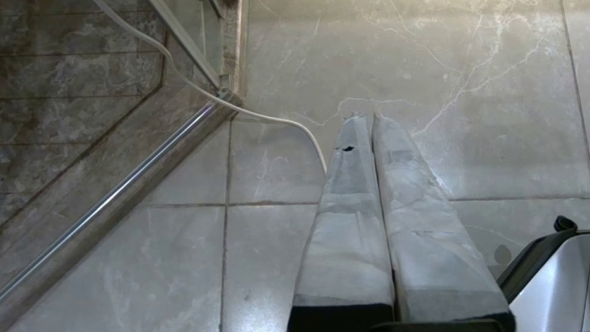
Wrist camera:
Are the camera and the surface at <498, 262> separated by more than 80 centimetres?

No

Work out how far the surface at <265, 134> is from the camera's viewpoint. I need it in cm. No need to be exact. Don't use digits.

Sixty-seven centimetres

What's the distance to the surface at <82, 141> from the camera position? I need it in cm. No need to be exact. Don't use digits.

Sixty-eight centimetres

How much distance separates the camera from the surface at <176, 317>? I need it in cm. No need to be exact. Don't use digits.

Sixty-three centimetres

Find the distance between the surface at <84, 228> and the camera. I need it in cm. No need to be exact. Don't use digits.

Sixty-three centimetres

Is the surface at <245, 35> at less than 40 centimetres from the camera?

No

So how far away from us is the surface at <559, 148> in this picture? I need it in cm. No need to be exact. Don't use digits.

Sixty-two centimetres

